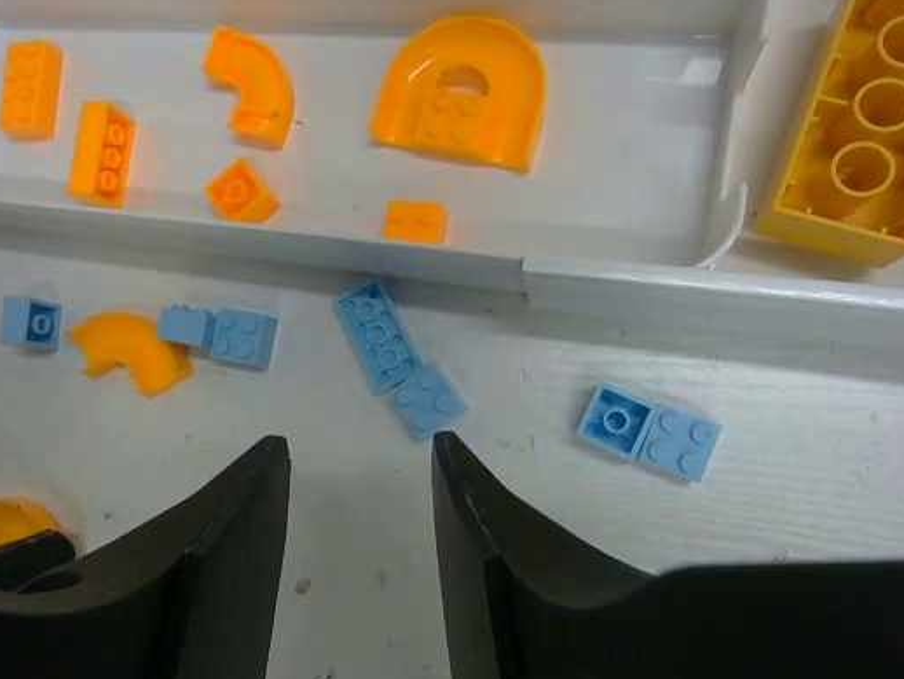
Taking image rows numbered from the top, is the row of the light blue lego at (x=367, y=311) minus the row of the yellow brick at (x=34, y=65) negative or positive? positive
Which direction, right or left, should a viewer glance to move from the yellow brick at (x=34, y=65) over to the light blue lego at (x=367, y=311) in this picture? right
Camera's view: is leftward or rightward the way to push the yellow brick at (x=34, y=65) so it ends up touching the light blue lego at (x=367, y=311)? rightward
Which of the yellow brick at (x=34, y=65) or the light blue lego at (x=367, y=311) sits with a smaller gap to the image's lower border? the light blue lego
